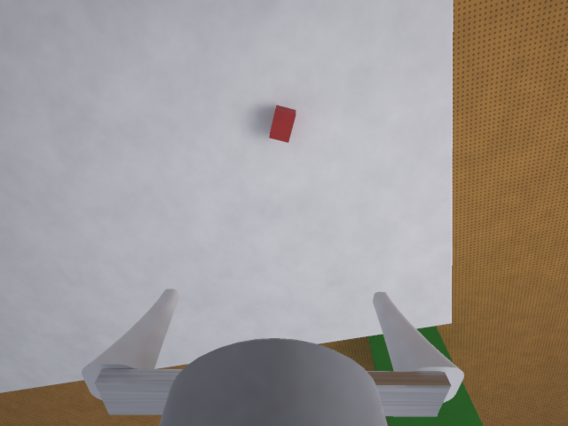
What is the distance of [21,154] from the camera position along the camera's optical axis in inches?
17.41

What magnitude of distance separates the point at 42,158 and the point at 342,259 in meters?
0.466

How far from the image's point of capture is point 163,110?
408 millimetres

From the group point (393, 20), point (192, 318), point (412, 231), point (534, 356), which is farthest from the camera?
point (534, 356)

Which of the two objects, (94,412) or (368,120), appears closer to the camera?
(368,120)

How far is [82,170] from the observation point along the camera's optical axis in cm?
45.3

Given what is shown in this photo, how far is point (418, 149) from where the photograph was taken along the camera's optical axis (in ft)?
1.406

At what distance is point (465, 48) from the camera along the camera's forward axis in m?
0.900

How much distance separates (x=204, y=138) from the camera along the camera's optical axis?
42.5 cm

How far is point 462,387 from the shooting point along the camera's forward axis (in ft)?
3.687

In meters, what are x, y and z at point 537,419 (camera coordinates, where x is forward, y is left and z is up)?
(1.894, -1.502, -1.223)

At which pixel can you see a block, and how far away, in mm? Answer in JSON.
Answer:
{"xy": [282, 123], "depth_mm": 390}

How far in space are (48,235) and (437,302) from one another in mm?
668

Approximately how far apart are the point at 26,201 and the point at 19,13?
0.258m

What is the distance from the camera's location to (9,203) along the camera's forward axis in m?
0.483

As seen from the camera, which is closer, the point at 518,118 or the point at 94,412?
the point at 518,118

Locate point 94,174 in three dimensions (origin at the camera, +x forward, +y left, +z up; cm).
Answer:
(45.6, 27.0, 5.5)

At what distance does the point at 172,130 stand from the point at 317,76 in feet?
0.649
